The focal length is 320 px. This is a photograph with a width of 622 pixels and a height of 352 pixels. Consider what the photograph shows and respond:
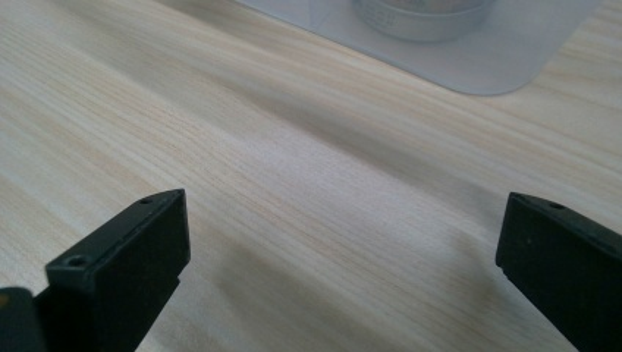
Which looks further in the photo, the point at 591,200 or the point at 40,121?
the point at 40,121

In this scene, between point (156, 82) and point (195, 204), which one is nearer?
point (195, 204)

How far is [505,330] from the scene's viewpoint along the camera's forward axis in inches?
3.67

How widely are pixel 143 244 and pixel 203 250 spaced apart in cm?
4.5

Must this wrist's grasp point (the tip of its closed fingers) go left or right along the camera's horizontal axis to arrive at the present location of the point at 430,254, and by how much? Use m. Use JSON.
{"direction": "right", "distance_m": 0.030}

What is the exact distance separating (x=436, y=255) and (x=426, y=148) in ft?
0.130

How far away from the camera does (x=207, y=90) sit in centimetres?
13.5

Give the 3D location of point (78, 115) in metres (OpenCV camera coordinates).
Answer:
(-0.098, -0.026, 0.134)

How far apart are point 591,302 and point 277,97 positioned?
113 mm

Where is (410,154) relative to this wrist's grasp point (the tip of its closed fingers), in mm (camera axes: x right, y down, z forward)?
(28, -14, 6)

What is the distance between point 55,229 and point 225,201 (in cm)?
6.2

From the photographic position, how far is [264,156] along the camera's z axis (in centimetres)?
12.1

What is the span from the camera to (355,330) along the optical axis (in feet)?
0.313

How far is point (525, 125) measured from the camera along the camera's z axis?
12.1 centimetres

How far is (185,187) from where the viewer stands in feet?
0.386

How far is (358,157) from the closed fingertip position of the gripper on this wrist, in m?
0.017

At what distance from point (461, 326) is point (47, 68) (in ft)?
0.648

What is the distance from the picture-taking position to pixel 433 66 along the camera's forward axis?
13.4 centimetres

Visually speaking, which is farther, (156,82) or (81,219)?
(156,82)

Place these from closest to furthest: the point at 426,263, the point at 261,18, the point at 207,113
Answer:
the point at 426,263 < the point at 207,113 < the point at 261,18

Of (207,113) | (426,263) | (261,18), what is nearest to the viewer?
(426,263)

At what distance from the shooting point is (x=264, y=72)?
138mm

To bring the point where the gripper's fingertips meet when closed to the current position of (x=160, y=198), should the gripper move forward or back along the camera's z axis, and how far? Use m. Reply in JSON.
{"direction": "back", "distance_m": 0.037}

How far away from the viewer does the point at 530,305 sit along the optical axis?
0.096 meters

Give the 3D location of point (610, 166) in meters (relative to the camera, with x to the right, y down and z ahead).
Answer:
(0.107, -0.003, 0.112)

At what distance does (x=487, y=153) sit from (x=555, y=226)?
0.183 feet

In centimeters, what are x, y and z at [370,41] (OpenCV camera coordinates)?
(2.7, -6.0, 14.1)
